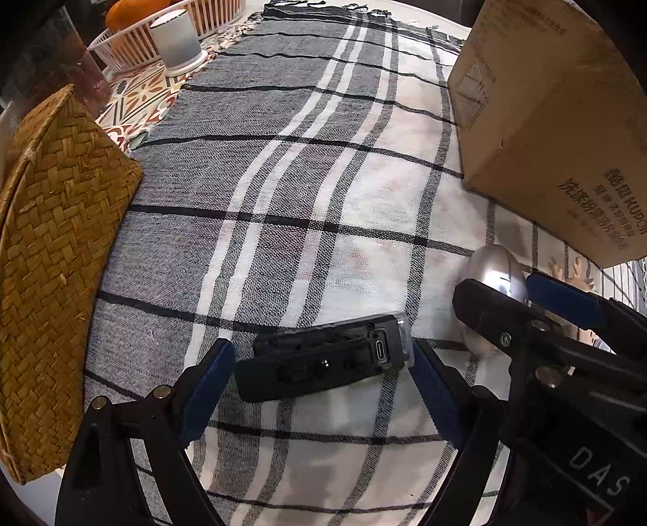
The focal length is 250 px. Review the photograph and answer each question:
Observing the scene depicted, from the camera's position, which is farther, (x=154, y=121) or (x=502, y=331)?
(x=154, y=121)

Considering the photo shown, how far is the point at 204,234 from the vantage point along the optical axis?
5.09 inches

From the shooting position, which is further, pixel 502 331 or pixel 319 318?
pixel 319 318

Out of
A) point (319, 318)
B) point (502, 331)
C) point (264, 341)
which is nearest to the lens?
point (502, 331)

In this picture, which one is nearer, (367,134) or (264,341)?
(264,341)

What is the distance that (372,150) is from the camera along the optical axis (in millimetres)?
144

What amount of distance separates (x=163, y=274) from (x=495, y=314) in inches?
6.37

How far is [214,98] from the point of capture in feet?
0.493

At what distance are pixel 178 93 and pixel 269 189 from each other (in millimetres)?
149

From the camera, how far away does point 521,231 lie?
141 mm

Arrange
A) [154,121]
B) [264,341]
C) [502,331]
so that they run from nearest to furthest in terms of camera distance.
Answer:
[502,331] → [264,341] → [154,121]

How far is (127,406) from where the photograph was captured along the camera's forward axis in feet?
0.193

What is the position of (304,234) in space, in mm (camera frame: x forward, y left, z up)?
(132, 9, 22)

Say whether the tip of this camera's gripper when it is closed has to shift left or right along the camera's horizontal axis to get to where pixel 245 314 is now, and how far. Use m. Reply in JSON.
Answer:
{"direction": "left", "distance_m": 0.038}

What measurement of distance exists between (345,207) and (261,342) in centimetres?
8.5

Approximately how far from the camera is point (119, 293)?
0.120 metres

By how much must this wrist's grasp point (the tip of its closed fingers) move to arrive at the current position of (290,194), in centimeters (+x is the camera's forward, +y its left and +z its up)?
(0.5, 1.7, 8.0)

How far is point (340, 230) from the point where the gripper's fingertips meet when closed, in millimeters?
60

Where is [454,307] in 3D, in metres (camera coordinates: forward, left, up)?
(0.097, -0.059, -0.014)

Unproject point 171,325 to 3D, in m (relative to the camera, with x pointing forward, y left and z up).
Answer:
(0.119, 0.083, -0.028)

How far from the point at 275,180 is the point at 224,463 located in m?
0.169

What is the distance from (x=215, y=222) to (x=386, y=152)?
115 millimetres

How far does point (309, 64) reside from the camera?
0.162 meters

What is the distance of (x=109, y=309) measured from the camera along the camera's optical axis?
0.384ft

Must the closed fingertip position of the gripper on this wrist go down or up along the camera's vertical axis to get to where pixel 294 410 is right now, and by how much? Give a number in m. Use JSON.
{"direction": "down", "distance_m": 0.035}

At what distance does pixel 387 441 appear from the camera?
0.112m

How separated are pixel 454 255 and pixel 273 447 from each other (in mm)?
151
